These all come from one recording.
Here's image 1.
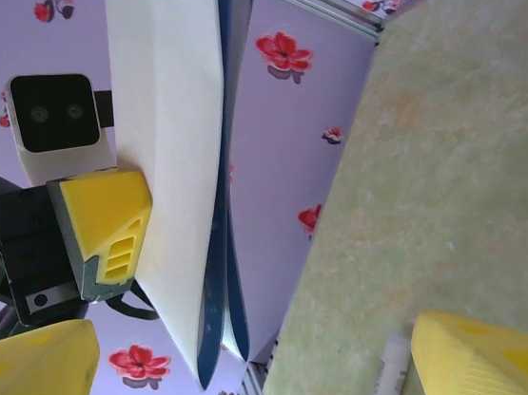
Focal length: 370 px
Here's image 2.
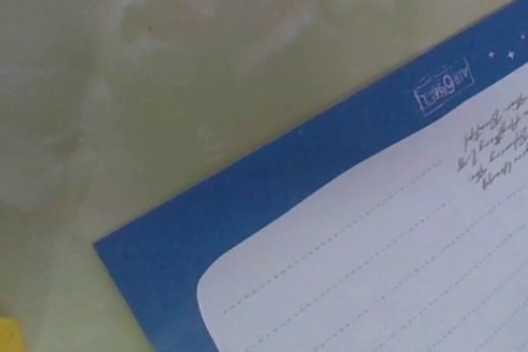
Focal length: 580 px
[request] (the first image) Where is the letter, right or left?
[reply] Left.
